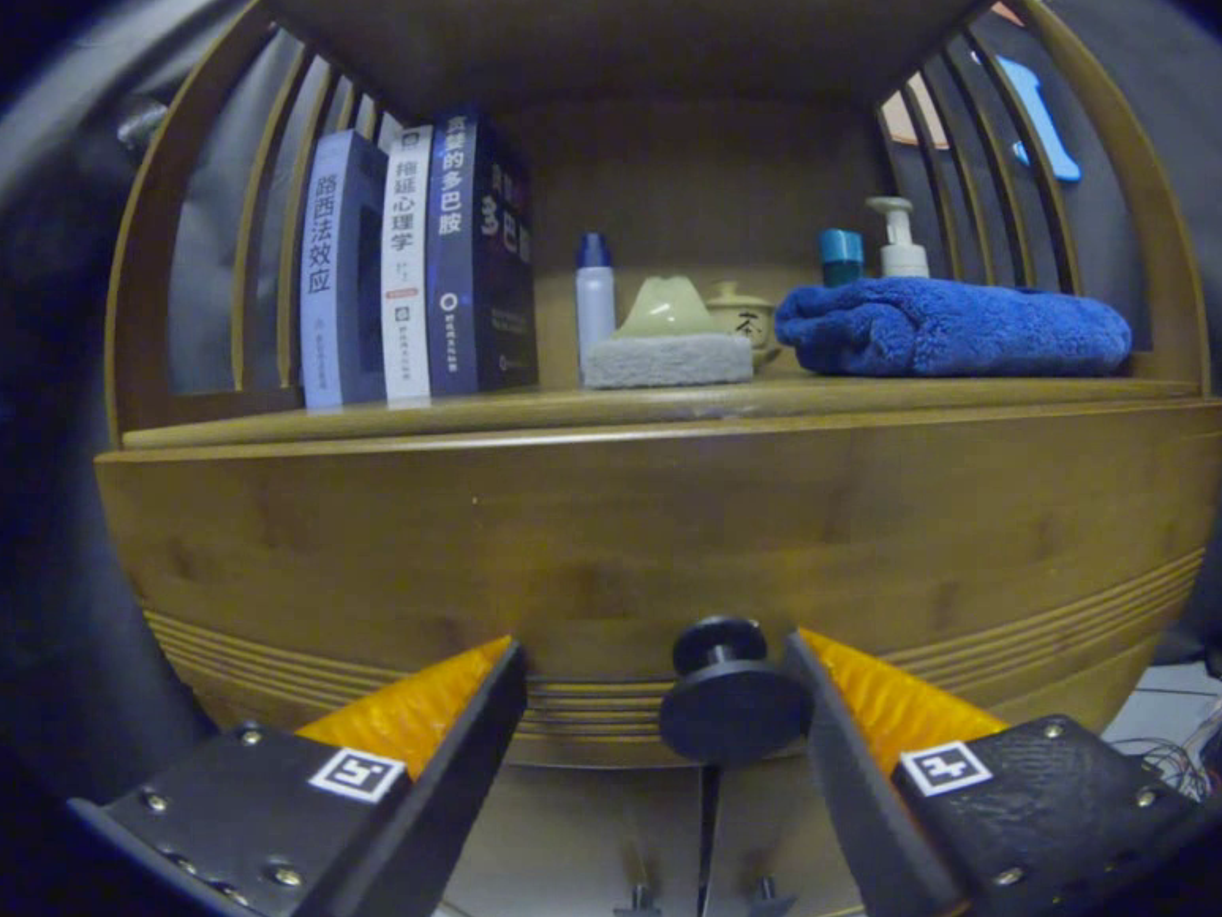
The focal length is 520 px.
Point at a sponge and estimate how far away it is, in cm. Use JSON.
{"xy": [629, 361], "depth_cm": 20.6}
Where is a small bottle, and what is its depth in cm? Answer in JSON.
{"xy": [595, 266], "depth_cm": 38.1}
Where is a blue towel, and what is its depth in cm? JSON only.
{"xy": [870, 324], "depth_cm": 21.8}
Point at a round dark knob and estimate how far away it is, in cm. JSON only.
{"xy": [735, 704], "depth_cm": 11.1}
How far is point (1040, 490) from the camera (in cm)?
13.8
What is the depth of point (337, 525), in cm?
13.2
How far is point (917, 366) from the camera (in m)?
0.20
